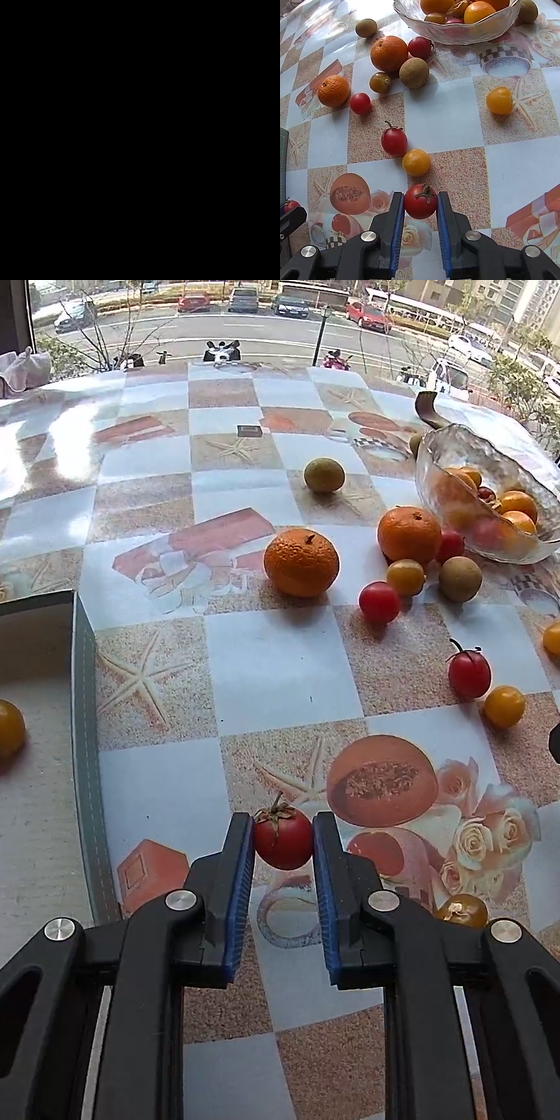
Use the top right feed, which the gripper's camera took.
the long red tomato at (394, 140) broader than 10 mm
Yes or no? Yes.
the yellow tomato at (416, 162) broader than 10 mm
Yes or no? Yes.
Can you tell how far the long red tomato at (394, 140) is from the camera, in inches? 6.2 in.
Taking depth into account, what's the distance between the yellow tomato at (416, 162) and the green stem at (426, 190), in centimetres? 3.8 cm.
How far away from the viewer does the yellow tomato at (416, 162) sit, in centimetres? 14.9 cm.
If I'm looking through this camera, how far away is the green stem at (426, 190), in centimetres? 11.4 cm.
